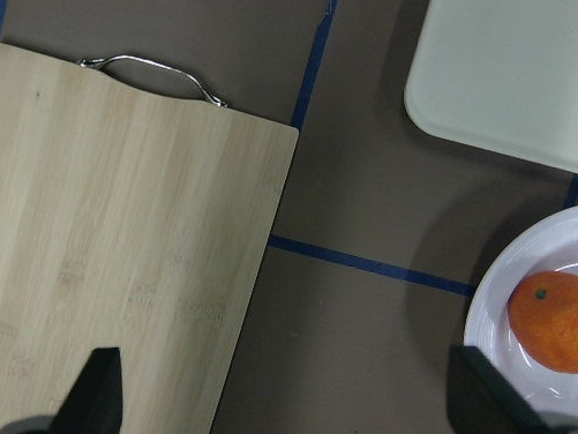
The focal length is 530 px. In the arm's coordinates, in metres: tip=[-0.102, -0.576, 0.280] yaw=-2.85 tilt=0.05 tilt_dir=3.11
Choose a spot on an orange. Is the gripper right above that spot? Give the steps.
Orange: at (554, 307)
Where the gripper would land: (237, 199)
Offset right in the picture ≈ 0.239 m
Offset up in the picture ≈ -0.081 m
Picture right, in the arm's axes = (cos(yaw), sin(yaw)) = (cos(-2.85), sin(-2.85)) = (-0.958, -0.287)
Picture up, in the arm's axes = (-sin(yaw), cos(yaw)) = (0.287, -0.958)
Move = offset right × picture right + offset up × picture up = 0.239 × (-0.958, -0.287) + (-0.081) × (0.287, -0.958) = (-0.252, 0.009) m
Goal = tip + move = (-0.102, -0.576) + (-0.252, 0.009) = (-0.354, -0.567) m
Distance to move = √((-0.252)² + 0.009²) = 0.252 m
Lined up (within 0.02 m)? 0.252 ≥ 0.02, so no
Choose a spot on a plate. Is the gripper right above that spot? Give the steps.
Plate: at (564, 241)
Where the gripper would land: (237, 199)
Offset right in the picture ≈ 0.263 m
Offset up in the picture ≈ -0.037 m
Picture right, in the arm's axes = (cos(yaw), sin(yaw)) = (cos(-2.85), sin(-2.85)) = (-0.958, -0.287)
Picture up, in the arm's axes = (-sin(yaw), cos(yaw)) = (0.287, -0.958)
Move = offset right × picture right + offset up × picture up = 0.263 × (-0.958, -0.287) + (-0.037) × (0.287, -0.958) = (-0.263, -0.040) m
Goal = tip + move = (-0.102, -0.576) + (-0.263, -0.040) = (-0.365, -0.616) m
Distance to move = √((-0.263)² + (-0.040)²) = 0.266 m
Lined up (within 0.02 m)? 0.266 ≥ 0.02, so no
